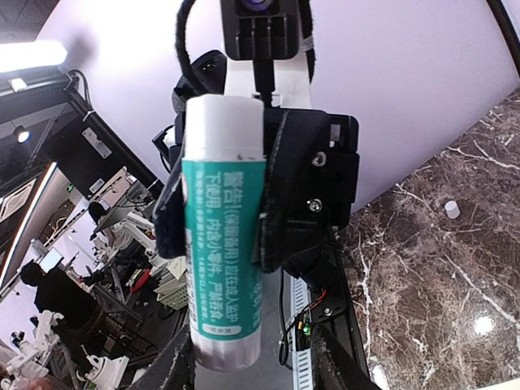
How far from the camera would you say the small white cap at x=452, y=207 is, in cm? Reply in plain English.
Seen from the camera, the small white cap at x=452, y=207 lies at a depth of 40.0 cm.
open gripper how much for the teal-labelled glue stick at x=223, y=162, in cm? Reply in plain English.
The teal-labelled glue stick at x=223, y=162 is approximately 1.9 cm in width.
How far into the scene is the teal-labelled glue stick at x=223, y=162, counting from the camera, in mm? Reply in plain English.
The teal-labelled glue stick at x=223, y=162 lies at roughly 66 mm from the camera.
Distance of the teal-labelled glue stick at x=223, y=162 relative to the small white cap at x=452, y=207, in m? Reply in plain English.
distance from the small white cap at x=452, y=207 to the teal-labelled glue stick at x=223, y=162 is roughly 0.488 m
